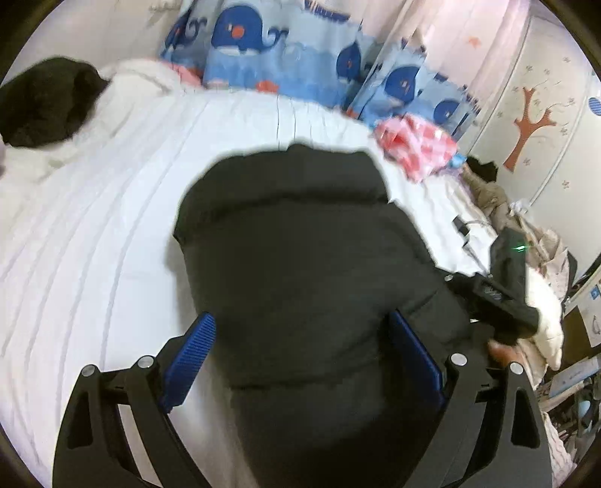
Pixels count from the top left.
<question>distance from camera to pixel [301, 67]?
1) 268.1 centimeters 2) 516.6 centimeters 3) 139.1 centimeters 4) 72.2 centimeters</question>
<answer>4</answer>
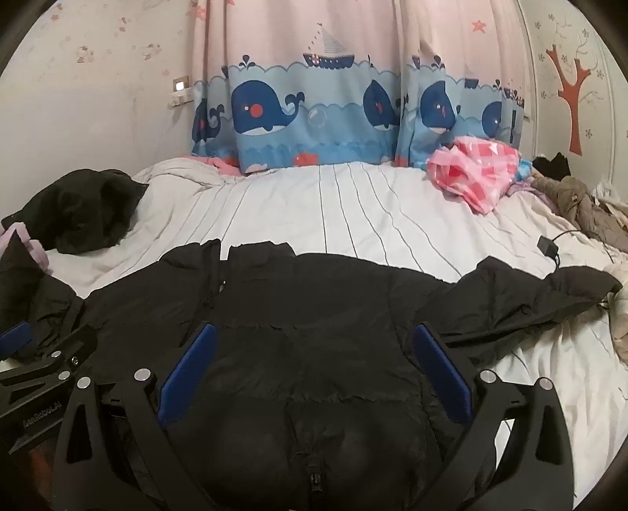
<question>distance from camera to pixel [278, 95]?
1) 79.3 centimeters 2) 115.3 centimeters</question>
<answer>1</answer>
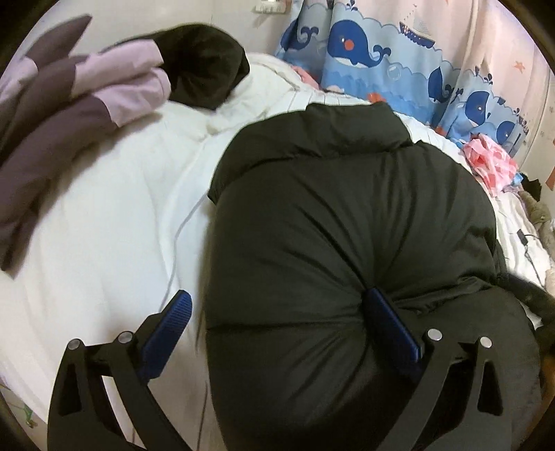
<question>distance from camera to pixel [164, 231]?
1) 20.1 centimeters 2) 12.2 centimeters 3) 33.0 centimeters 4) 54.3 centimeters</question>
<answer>1</answer>
